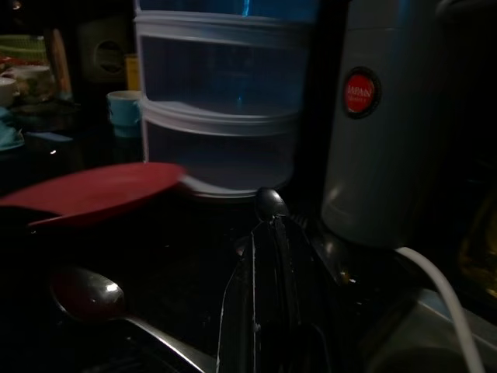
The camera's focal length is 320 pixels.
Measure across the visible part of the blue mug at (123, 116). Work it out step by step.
Actual size: about 9.6 cm
Opposite edges: (123, 91), (123, 137)
Size in the image = 137 - 91 = 46 px
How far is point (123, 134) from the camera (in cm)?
61.5
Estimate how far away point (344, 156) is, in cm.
31.1
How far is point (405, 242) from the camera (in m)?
0.34
